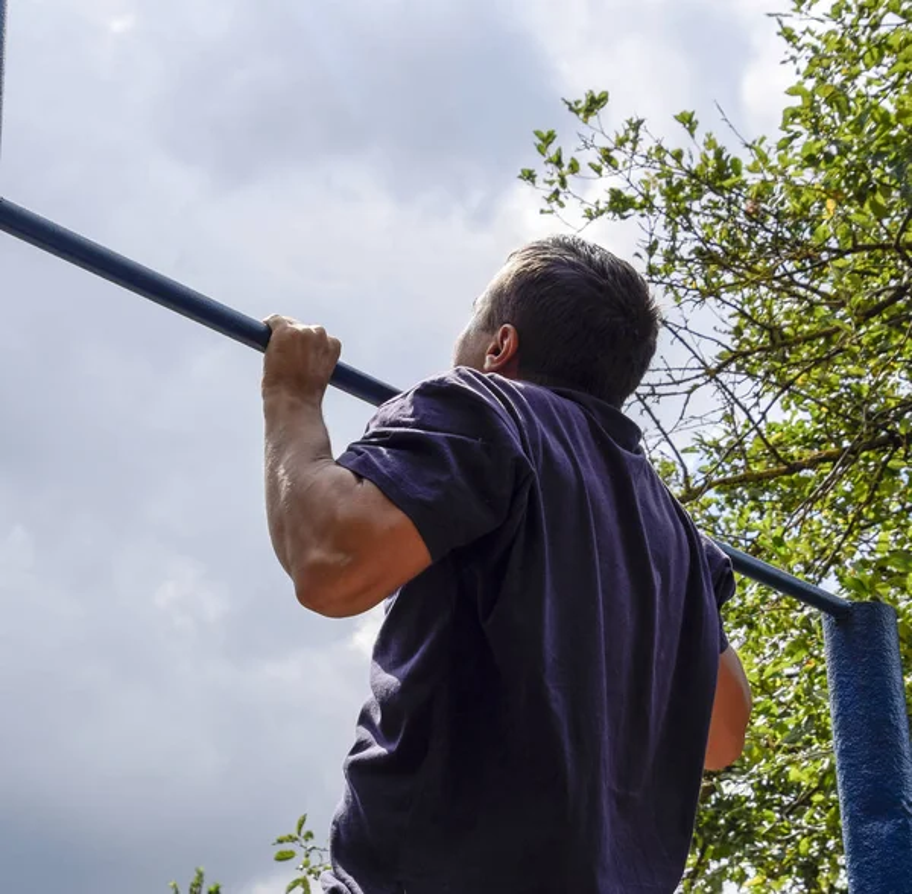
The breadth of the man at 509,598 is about 48.4 cm.
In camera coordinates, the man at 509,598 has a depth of 206.0 cm.
